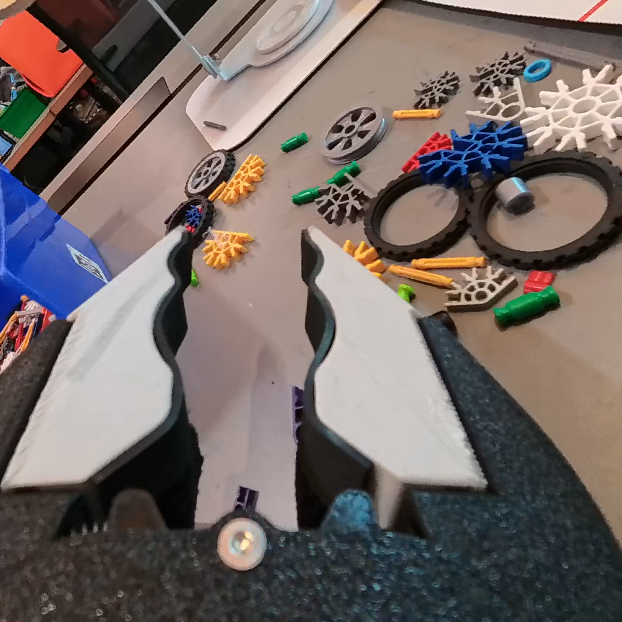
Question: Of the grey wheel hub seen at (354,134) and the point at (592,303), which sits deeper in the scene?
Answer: the grey wheel hub seen at (354,134)

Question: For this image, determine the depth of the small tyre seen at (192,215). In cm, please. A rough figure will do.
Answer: ~28 cm

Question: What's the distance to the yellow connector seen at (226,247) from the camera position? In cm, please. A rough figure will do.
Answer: ~24 cm

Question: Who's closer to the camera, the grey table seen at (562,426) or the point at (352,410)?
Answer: the point at (352,410)

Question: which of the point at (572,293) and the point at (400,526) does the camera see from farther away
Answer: the point at (572,293)

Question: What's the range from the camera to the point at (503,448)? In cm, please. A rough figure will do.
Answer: ~7 cm

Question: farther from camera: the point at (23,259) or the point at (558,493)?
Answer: the point at (23,259)

